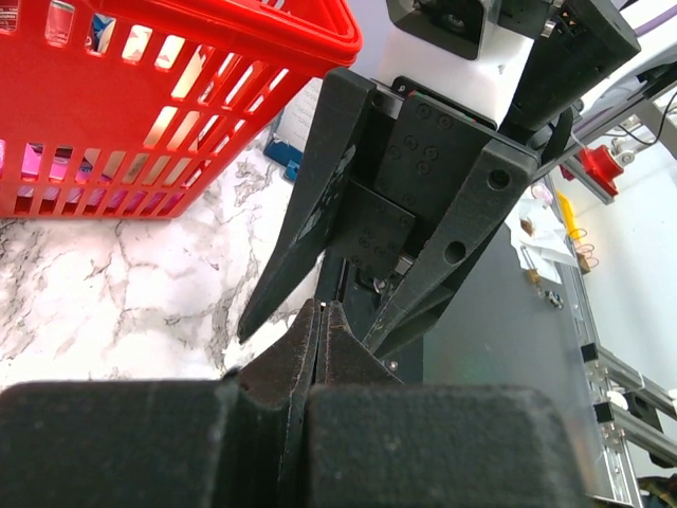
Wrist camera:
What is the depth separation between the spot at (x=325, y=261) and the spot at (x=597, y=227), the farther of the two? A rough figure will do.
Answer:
213 centimetres
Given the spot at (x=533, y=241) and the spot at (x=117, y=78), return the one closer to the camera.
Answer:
The spot at (x=117, y=78)
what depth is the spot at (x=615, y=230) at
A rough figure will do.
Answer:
252 centimetres
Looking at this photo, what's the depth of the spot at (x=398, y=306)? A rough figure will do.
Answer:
17 centimetres
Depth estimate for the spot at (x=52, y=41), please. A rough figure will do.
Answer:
18 centimetres
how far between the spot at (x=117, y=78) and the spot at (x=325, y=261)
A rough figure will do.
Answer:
30 centimetres
